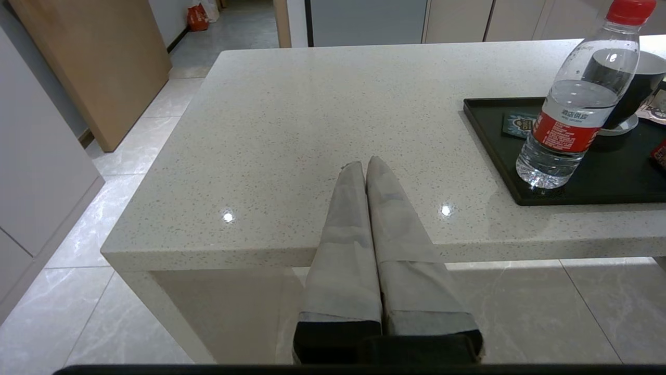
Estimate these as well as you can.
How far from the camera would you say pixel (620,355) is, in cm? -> 105
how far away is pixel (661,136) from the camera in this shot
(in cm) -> 50
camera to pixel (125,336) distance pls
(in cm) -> 114
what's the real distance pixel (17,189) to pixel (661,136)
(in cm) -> 181
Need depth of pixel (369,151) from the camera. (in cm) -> 50
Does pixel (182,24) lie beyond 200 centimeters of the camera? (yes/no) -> Yes
